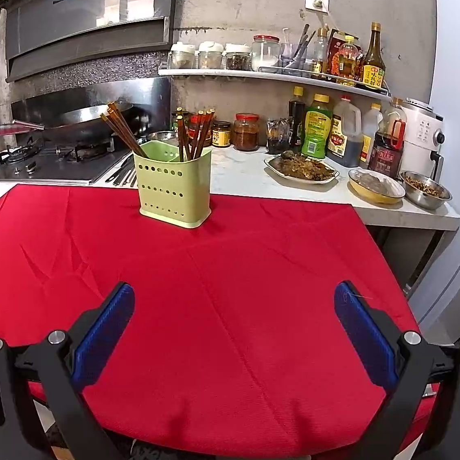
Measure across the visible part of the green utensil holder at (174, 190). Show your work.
Physical size ≈ 14.2 cm
Edges: (137, 184), (210, 184)
Apparent size = 210 - 137 = 73 px
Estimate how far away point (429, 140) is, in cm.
65.8
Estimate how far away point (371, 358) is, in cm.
6.9
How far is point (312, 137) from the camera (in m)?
0.864
